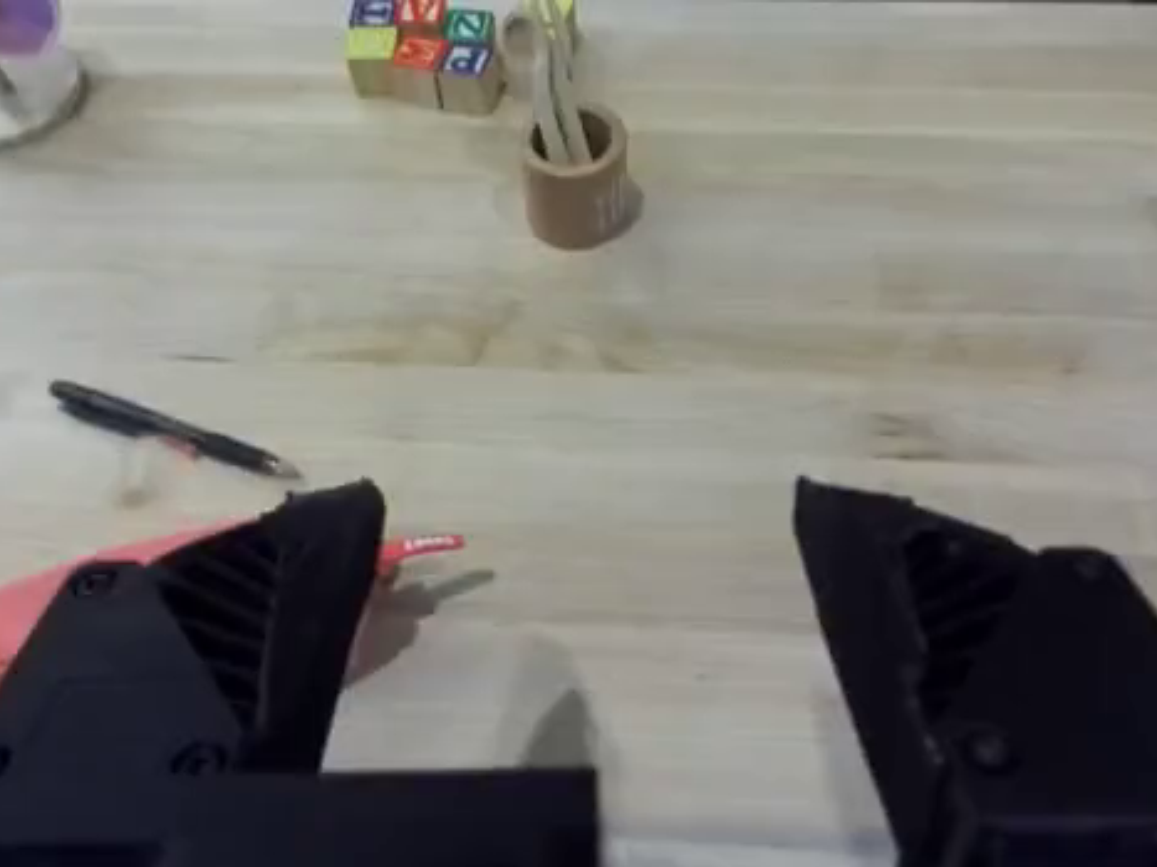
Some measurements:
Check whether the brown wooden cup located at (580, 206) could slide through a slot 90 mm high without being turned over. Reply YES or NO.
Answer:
YES
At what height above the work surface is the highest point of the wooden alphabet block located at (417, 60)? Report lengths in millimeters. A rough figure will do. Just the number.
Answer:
29
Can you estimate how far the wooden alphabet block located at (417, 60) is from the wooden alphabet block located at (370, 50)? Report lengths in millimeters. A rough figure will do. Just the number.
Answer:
32
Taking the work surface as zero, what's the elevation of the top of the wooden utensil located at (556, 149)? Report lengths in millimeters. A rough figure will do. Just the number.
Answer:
84
